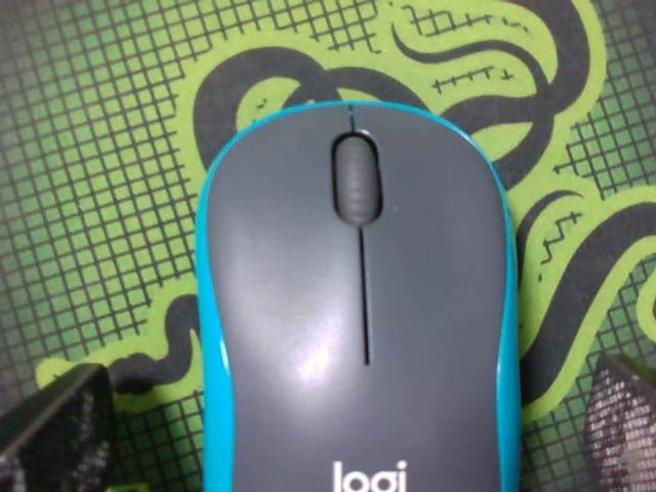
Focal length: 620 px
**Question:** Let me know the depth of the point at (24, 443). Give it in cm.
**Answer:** ~9 centimeters.

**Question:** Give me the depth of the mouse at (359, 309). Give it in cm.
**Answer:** ~10 centimeters.

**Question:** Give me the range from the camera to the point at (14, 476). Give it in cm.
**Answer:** ~9 centimeters.

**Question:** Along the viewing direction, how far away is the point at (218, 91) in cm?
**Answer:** ~13 centimeters.

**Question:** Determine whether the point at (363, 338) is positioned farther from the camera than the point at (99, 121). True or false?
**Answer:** False.

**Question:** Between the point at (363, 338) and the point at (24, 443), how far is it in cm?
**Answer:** ~5 centimeters.

